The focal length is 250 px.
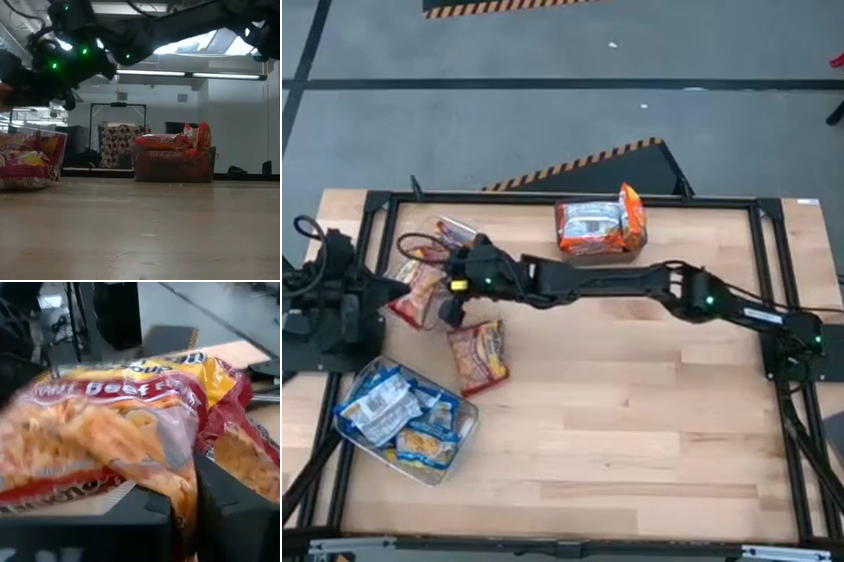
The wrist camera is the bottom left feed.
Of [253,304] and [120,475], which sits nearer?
[120,475]

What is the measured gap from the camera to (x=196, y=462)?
9.1 cm

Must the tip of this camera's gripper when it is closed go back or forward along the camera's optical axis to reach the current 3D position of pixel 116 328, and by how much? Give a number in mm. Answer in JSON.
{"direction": "forward", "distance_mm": 1887}

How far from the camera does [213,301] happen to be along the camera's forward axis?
2.83 m

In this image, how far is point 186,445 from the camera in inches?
3.45

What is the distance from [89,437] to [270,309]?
10.003 ft

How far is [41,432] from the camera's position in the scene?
3.81 inches

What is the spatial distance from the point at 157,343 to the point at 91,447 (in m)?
2.23

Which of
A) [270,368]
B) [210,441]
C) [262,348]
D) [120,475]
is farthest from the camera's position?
[262,348]

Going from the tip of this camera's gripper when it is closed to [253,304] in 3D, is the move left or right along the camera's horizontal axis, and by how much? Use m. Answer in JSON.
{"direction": "right", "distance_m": 1.227}

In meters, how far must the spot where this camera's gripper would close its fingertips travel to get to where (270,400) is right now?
0.28

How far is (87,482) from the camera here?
93 mm

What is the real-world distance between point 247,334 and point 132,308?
1.05m

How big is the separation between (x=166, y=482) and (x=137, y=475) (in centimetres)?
1.0

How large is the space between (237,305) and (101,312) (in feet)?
5.21

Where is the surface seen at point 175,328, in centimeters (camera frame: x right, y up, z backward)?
(33.7, 87.9, -237.6)

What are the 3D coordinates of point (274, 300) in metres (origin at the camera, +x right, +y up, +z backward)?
(1.484, 1.345, -2.711)

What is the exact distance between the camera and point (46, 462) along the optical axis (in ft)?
0.31

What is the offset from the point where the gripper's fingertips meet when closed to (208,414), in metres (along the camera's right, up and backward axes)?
(0.017, 0.022, -0.006)

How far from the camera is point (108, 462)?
0.283 ft

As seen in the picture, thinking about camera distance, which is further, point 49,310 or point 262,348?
point 49,310

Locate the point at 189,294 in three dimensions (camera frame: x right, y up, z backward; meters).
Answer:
(0.603, 1.547, -3.040)

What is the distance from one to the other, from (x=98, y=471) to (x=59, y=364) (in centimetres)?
183.8

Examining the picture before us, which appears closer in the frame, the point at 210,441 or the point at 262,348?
the point at 210,441

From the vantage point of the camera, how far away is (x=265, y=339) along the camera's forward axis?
2.12m

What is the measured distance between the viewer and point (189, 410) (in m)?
0.10

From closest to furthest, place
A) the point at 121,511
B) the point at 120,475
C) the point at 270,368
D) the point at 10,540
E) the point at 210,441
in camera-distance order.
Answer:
the point at 10,540
the point at 121,511
the point at 120,475
the point at 210,441
the point at 270,368
